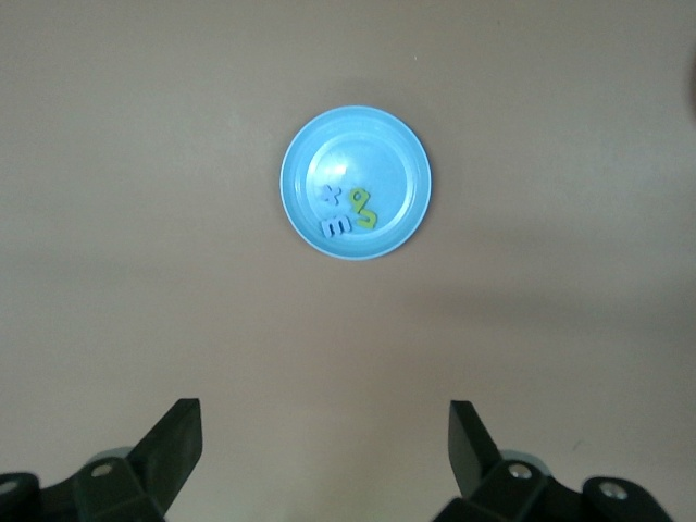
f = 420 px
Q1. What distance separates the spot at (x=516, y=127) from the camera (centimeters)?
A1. 55.0 cm or so.

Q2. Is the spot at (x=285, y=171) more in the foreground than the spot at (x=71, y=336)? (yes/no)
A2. Yes

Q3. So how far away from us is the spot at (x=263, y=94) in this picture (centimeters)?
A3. It's roughly 56.4 cm from the lens.

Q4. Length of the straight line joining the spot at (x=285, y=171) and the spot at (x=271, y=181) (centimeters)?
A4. Somewhere around 3.5 cm.

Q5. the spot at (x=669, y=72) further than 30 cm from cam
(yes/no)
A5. Yes

